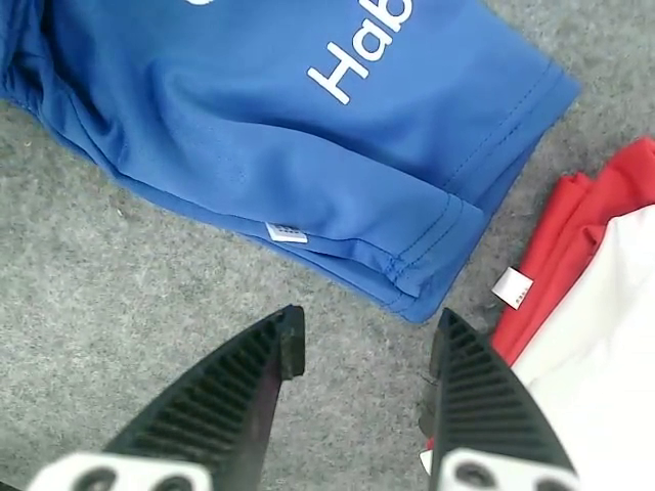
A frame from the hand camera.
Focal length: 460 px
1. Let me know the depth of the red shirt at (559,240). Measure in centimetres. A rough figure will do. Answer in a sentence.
I'd say 20cm.
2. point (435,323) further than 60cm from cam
no
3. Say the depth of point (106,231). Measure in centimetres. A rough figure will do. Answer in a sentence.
It's 21cm away.
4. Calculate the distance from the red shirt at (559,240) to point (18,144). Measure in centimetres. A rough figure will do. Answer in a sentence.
My estimate is 24cm.
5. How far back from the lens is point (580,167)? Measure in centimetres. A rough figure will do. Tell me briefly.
Somewhere near 22cm.
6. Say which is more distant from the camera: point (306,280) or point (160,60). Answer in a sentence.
Point (306,280) is more distant.
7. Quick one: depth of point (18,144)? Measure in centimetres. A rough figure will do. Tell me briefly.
Roughly 19cm from the viewpoint.
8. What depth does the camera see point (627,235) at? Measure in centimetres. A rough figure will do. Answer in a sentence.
The depth is 18cm.
